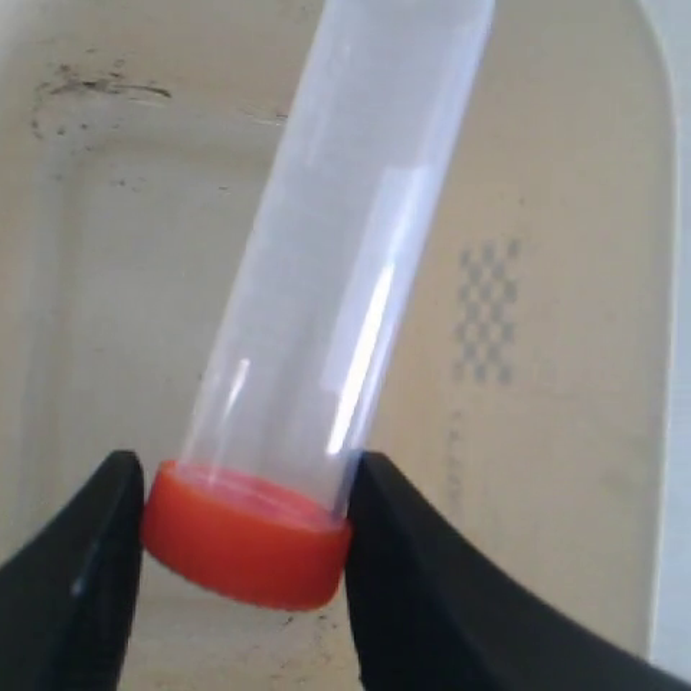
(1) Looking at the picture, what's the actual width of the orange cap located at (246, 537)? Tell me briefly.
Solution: That'd be about 1.7 centimeters.
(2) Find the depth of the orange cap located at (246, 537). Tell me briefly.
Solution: That's 9.5 centimeters.
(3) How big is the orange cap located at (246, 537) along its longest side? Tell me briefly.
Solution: It comes to about 3.0 centimeters.
